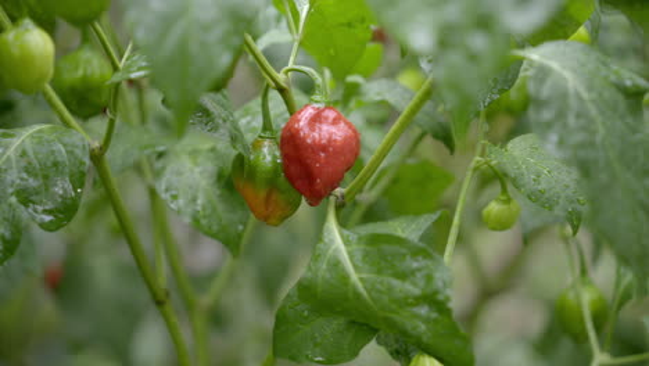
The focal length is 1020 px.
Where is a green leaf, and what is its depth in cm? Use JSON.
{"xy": [204, 187], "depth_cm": 49.9}
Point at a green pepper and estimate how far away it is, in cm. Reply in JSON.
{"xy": [265, 176], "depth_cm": 44.5}
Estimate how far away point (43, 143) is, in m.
0.441
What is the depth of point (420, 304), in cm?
40.8
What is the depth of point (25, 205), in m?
0.437
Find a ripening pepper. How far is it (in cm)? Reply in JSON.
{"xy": [318, 150], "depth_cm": 42.6}
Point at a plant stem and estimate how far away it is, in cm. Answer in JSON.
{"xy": [463, 194], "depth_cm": 46.1}
